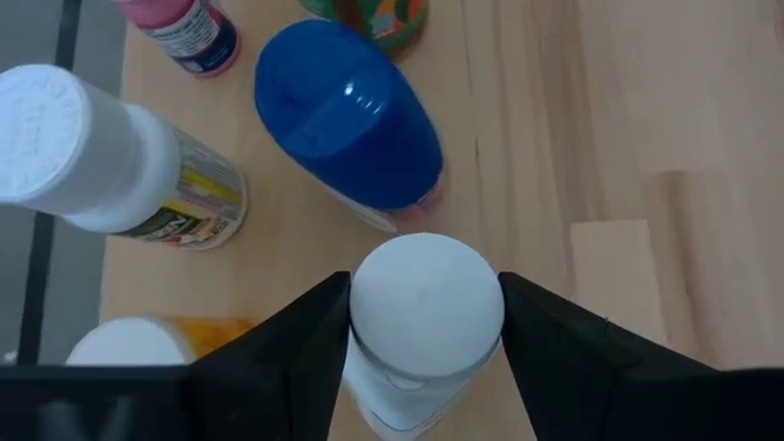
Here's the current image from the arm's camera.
If the wrist turned the camera toward the white bottle near [102, 167], would it be turning left or right?
Left.
Measuring how far the white cap near [425, 299] is from the white bottle near [102, 167], with the tape's end hooked on the white bottle near [102, 167], which way does the tape run across the photo: right or left?
Right.
